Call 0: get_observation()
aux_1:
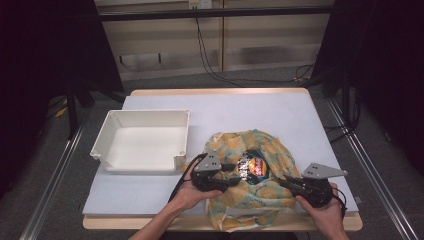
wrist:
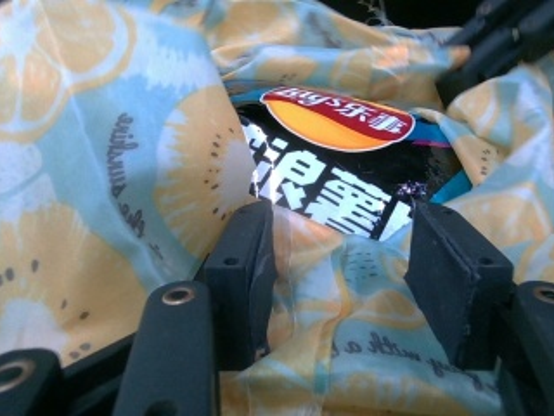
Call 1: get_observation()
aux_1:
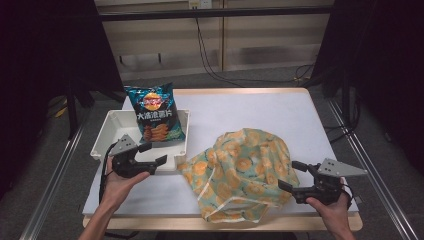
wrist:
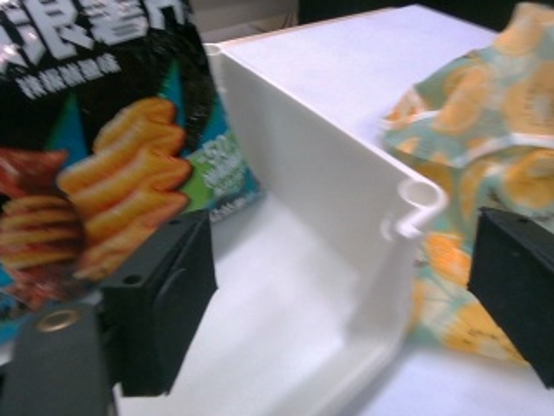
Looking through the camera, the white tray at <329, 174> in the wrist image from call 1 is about 20.7 centimeters away.
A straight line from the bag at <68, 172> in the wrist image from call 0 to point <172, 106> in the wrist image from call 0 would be 2.8 centimeters long.
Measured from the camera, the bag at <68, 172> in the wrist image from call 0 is 8.9 centimeters away.
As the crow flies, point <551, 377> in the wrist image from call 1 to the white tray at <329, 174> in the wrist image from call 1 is 15.0 centimeters.
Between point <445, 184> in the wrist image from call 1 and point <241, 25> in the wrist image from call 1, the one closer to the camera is point <445, 184> in the wrist image from call 1.
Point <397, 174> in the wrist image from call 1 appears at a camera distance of 16.8 centimeters.
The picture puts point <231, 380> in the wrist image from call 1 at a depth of 18.3 centimeters.
